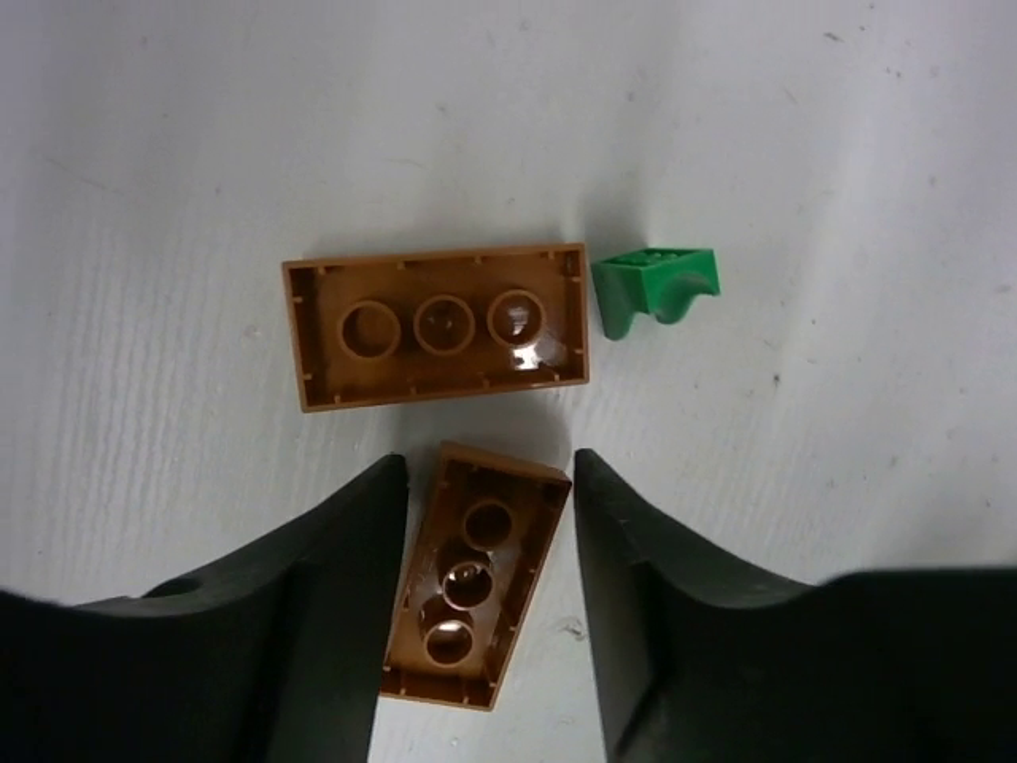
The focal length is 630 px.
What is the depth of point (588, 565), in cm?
12.0
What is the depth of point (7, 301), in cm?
12.7
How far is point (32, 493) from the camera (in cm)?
13.6
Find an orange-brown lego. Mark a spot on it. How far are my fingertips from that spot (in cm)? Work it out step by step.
Where the fingertips would meet: pixel (489, 467), depth: about 14.9 cm
Orange-brown lego: pixel (479, 321), depth: about 13.9 cm
Ahead = object depth - fingertip depth = 13.9 - 14.9 = -1.0 cm
Right of the fingertips: about -0.2 cm
Down from the fingertips: about -3.3 cm
Distance = sqrt(ahead^2 + right^2 + down^2) = sqrt((-1.0)^2 + (-0.2)^2 + (-3.3)^2) = 3.5 cm
